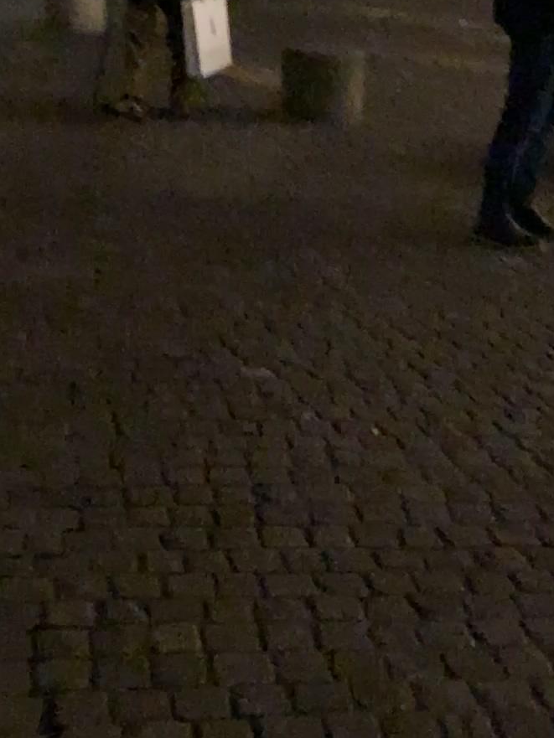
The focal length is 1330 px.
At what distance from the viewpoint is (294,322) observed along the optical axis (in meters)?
4.27

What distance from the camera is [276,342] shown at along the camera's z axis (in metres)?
4.08

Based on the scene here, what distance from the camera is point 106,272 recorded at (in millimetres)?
4711

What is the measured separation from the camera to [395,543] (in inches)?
110

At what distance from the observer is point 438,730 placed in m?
2.15

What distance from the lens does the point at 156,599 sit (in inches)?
99.0

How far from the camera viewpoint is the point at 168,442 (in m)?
3.27
